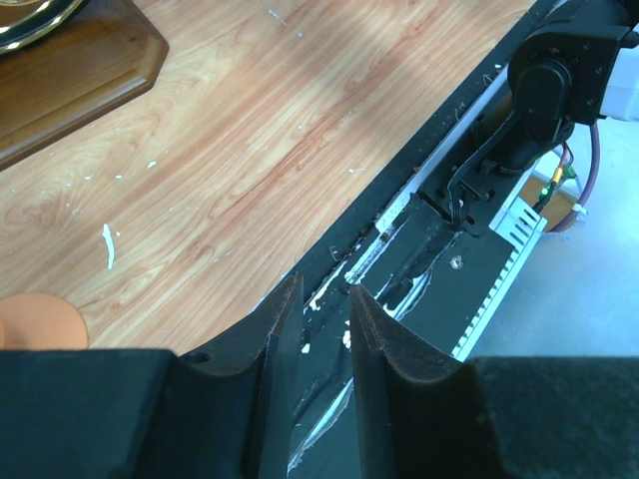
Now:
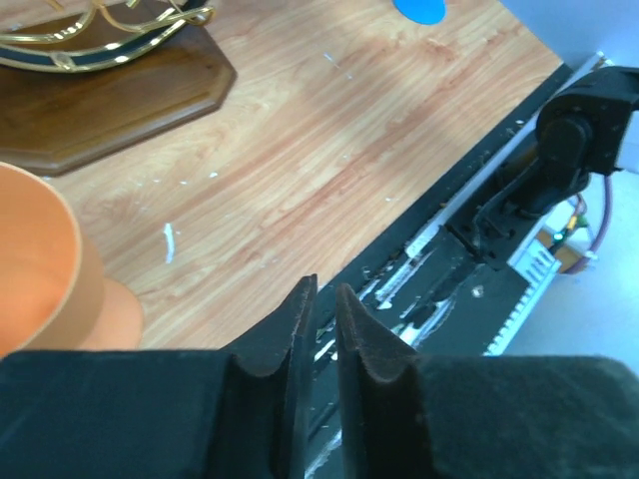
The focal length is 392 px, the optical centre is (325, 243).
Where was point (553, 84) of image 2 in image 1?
[534, 18]
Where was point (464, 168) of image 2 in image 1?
[437, 125]
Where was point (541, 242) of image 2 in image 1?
[525, 201]
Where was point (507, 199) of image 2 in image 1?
[484, 158]
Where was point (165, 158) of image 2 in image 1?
[95, 150]
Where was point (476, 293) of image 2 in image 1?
[455, 265]
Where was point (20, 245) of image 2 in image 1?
out of view
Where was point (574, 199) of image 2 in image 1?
[559, 148]
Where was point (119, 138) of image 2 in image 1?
[36, 133]
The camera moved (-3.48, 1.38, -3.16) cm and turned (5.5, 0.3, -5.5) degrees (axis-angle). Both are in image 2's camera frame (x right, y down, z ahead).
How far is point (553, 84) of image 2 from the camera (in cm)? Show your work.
Same point in image 1: (534, 18)
Lens distortion: small
With the camera's turn undone = (534, 18) rotated by (-5.5, -0.3, 5.5) degrees = (540, 86)
Shift in x = 540 - 553 = -13 px
Pixels from centre = 540 - 325 = 215 px
Depth = (focal length * move right - pixels from centre * move ahead) / shift = (392 * (-3.48) - 215 * (-3.16)) / (-13) = (-1364.16 - (-679.4)) / (-13) = -684.76 / (-13) = 52.7 cm
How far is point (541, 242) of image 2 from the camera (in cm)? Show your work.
Same point in image 1: (525, 201)
Lens distortion: small
With the camera's turn undone = (525, 201) rotated by (-5.5, -0.3, 5.5) degrees = (523, 258)
Shift in x = 523 - 541 = -18 px
Pixels from centre = 523 - 325 = 198 px
Depth = (focal length * move right - pixels from centre * move ahead) / shift = (392 * (-3.48) - 198 * (-3.16)) / (-18) = (-1364.16 - (-625.68)) / (-18) = -738.48 / (-18) = 41.0 cm
